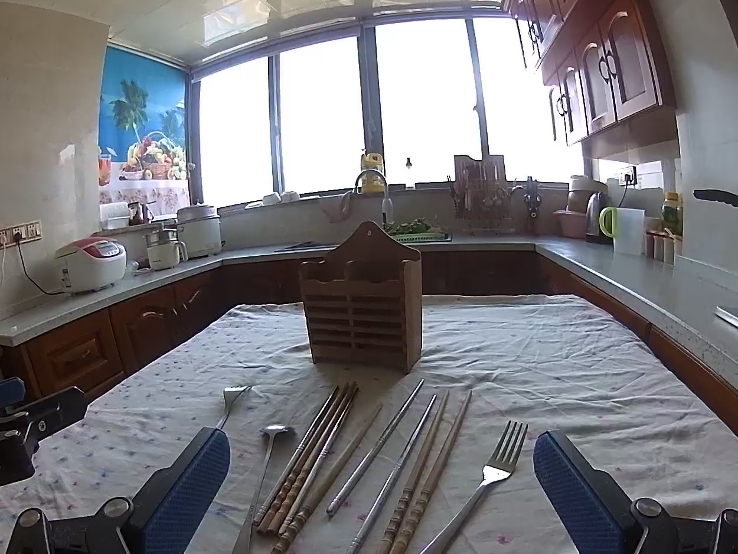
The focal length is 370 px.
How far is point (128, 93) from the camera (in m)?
1.490
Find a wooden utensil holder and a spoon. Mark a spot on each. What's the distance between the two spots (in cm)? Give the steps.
Wooden utensil holder: pixel (363, 297), depth ≈ 44.7 cm
Spoon: pixel (242, 549), depth ≈ 19.8 cm
Gap across the image ≈ 19.9 cm
Depth gap = 44.7 - 19.8 = 24.9 cm
Total distance = √(gap across the image² + depth gap²) = √(19.9² + 24.9²) = 31.9 cm
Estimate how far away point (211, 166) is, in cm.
228.5
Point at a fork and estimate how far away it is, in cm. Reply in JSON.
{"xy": [234, 397], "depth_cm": 39.4}
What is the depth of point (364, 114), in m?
2.002
